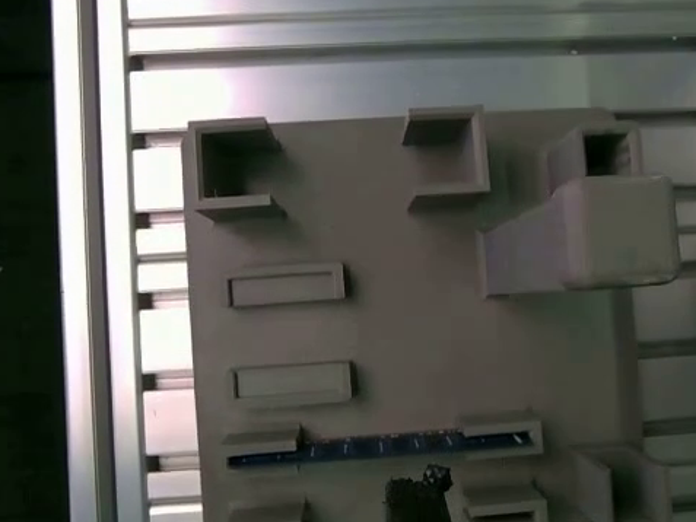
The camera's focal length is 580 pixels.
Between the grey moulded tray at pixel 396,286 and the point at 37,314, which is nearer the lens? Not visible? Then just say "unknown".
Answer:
the grey moulded tray at pixel 396,286
